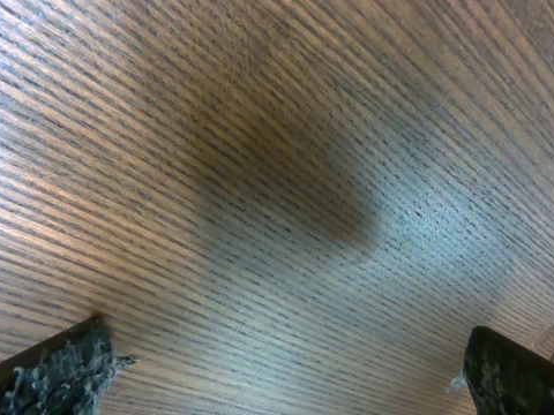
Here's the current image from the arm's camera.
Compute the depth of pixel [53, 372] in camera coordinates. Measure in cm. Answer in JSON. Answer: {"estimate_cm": 7.6}
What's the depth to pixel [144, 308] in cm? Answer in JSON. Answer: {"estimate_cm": 9.9}
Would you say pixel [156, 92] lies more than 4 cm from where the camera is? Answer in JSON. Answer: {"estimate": true}
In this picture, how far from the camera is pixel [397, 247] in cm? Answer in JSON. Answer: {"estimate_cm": 10.9}
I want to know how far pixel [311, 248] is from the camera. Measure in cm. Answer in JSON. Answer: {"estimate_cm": 10.2}
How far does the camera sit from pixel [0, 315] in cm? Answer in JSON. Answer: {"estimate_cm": 9.0}
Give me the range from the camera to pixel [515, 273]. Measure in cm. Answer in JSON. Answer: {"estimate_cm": 12.9}
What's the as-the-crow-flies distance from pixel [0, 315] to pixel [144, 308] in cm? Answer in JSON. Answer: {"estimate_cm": 3.2}
